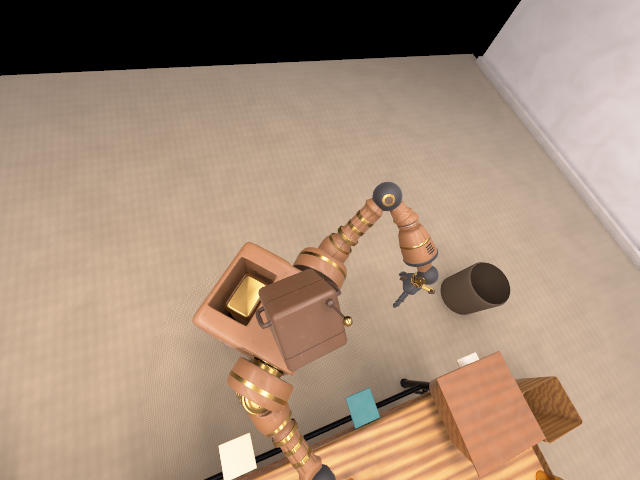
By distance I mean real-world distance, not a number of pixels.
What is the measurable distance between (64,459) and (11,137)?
2.787m

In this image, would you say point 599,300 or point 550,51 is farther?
point 550,51

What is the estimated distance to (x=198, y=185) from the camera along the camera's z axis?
104.76 inches

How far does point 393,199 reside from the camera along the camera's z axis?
880 millimetres

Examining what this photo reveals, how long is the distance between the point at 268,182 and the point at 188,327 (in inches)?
60.15

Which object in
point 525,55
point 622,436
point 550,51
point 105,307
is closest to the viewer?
point 105,307

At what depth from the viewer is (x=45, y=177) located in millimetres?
2440

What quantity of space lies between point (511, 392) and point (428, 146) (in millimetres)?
2921

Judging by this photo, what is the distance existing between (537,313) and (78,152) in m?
4.711

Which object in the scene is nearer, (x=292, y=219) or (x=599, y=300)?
(x=292, y=219)

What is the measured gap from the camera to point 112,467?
1.726m

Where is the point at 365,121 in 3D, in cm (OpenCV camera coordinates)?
(57.2, -148.8, 342.7)

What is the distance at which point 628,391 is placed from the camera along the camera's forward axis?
2512 millimetres

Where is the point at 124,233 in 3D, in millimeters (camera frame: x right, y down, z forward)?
(-1683, -56, 2349)

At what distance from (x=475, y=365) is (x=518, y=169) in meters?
3.284

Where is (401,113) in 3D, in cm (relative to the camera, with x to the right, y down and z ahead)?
(107.7, -167.1, 360.5)

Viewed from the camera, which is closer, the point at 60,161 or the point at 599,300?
the point at 60,161

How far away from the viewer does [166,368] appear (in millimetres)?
1993

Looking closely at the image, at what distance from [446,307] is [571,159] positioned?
2895 mm

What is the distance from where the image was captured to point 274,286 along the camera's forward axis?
2.229 feet

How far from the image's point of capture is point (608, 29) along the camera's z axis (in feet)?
9.844

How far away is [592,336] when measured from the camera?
268.9 centimetres

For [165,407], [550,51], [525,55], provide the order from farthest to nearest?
1. [525,55]
2. [550,51]
3. [165,407]
